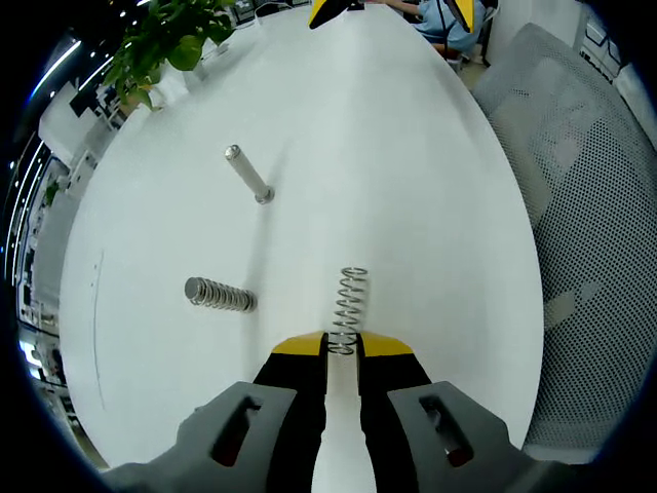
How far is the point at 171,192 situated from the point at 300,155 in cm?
17.2

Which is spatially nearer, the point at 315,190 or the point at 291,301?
the point at 291,301

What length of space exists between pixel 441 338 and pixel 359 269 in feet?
0.241

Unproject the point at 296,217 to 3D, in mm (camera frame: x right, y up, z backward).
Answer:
(-32, 18, -166)

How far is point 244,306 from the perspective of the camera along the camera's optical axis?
13.8 cm

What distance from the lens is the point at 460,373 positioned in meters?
0.109

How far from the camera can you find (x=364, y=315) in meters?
0.134

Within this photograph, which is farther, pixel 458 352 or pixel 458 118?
pixel 458 118

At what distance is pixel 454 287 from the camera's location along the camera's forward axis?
0.430ft

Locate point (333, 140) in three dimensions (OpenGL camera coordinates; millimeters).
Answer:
(-4, 96, -192)

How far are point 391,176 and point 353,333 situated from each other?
0.123 metres

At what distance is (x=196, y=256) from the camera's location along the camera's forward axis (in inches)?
6.61

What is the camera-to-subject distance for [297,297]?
0.144 metres

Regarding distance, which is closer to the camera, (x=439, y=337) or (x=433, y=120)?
(x=439, y=337)

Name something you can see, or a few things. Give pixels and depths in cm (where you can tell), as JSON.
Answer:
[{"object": "bare spring", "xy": [349, 306], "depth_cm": 13.6}, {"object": "potted plant", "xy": [168, 40]}, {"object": "mesh office chair", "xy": [576, 205]}, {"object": "bare pin", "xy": [249, 173], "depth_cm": 14.5}]

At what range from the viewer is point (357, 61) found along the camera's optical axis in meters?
0.261

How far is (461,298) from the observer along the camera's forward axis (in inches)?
5.02

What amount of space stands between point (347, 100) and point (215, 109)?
0.223 metres
